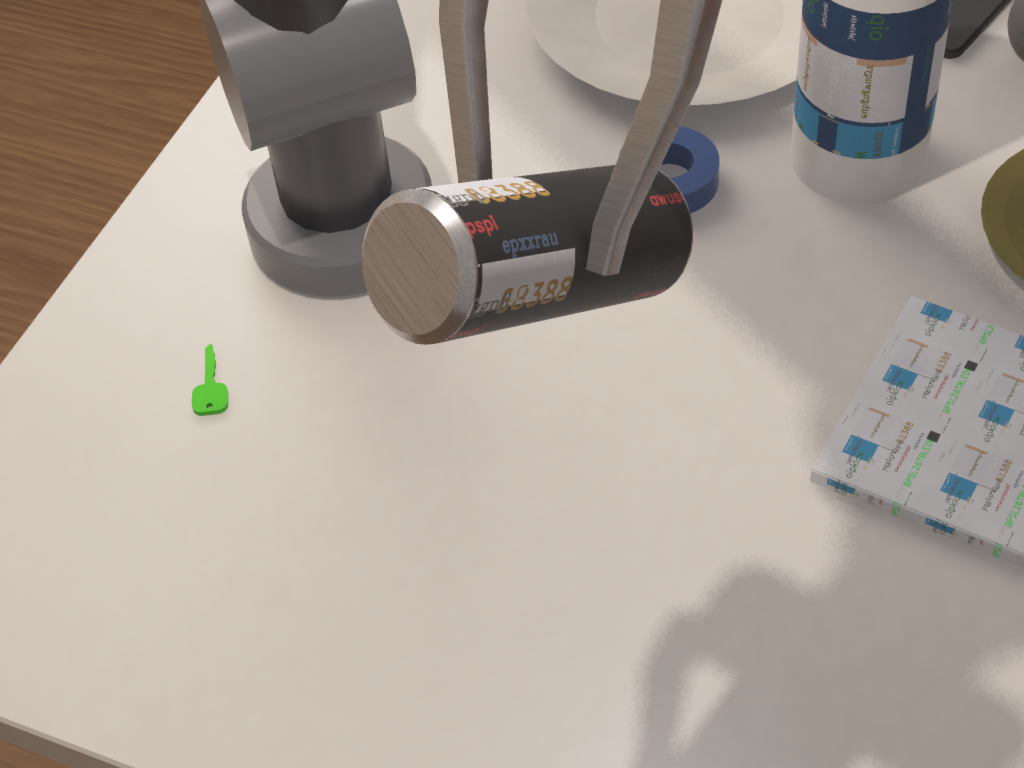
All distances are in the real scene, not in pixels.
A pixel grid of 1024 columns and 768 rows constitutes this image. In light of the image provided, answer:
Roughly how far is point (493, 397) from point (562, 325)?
0.069 meters

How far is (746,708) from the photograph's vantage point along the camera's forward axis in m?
0.921

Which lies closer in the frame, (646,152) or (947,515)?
(646,152)

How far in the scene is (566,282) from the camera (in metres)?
0.628

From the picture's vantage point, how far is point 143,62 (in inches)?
93.50

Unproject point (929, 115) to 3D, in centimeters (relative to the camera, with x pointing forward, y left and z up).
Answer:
(110.8, -26.0, 16.7)

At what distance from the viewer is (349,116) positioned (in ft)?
3.402

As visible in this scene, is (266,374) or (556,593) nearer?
(556,593)

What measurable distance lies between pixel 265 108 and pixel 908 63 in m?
0.379

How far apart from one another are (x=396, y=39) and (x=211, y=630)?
0.345 meters

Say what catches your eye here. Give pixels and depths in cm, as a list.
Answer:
- can [513,253]: 60.2 cm

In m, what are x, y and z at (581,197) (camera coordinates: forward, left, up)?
(0.639, -0.025, 0.067)

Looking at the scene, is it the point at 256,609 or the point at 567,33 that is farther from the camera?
the point at 567,33

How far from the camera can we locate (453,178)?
3.875 feet

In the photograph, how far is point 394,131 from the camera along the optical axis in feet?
3.981

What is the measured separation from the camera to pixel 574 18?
126.2 centimetres

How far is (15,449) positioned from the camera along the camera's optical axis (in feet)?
3.476

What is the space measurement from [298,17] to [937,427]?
42.7 cm
